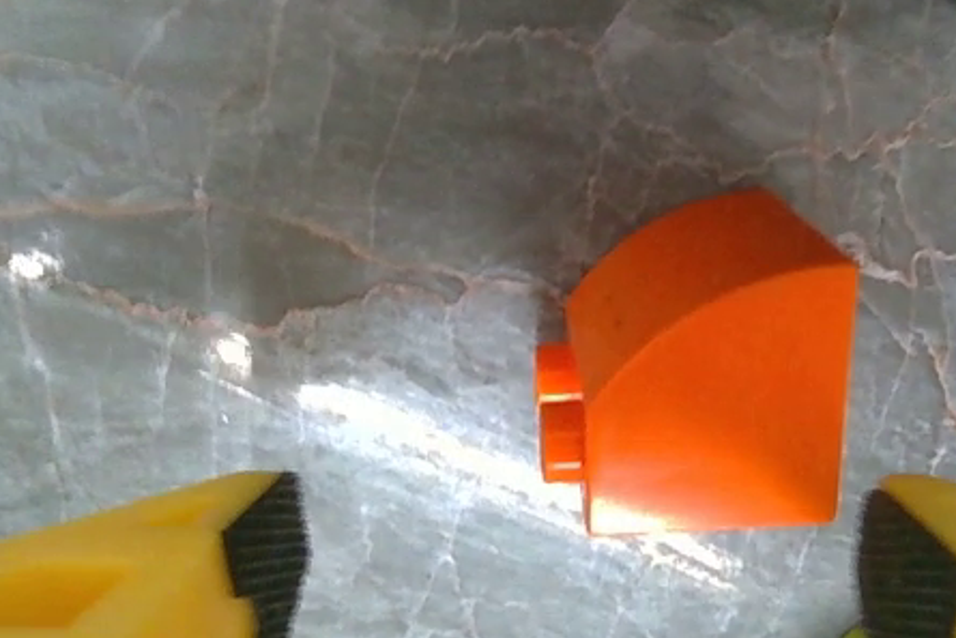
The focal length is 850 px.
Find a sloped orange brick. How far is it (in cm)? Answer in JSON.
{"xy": [720, 361], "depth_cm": 8.9}
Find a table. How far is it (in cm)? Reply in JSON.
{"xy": [215, 7], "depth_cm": 10.5}
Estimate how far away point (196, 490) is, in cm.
8.4
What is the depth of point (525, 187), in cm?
11.5
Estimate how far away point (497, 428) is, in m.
0.12
